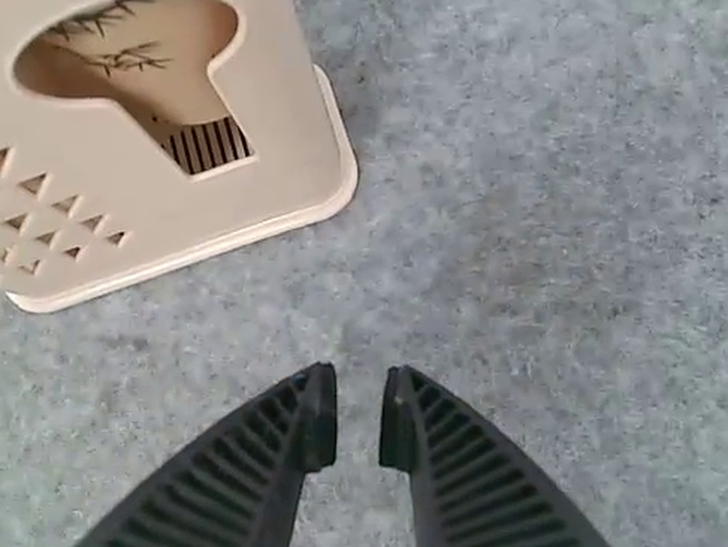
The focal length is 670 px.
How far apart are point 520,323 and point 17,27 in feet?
0.567

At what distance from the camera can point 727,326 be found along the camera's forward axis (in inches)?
8.90

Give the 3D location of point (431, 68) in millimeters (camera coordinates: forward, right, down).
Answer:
(272, 27, -83)

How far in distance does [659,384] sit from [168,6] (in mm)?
187

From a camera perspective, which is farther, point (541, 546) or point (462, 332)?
point (462, 332)

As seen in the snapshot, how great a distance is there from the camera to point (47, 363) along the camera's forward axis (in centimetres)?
25.9

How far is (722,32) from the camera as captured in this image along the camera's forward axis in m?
0.257

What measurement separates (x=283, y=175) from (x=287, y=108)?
0.035m

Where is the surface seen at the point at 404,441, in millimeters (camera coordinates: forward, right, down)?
(120, 7, 30)

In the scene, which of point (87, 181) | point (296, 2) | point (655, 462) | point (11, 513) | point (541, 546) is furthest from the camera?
point (296, 2)

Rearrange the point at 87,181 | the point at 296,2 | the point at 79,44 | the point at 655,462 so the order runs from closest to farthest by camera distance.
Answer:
1. the point at 79,44
2. the point at 87,181
3. the point at 655,462
4. the point at 296,2

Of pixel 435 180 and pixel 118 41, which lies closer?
pixel 118 41

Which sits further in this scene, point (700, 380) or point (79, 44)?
point (700, 380)

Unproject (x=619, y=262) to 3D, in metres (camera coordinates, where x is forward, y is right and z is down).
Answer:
(0.238, 0.091, -0.004)

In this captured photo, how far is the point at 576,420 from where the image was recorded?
22.5 cm

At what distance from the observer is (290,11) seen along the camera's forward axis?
167 mm

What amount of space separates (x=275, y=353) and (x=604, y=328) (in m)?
0.117

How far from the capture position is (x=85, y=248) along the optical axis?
22.7cm

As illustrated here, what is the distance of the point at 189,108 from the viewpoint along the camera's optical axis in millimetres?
191

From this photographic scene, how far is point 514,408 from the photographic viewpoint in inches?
9.01

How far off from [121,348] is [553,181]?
173 millimetres

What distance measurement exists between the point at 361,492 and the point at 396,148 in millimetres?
129

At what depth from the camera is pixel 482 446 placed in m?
0.107
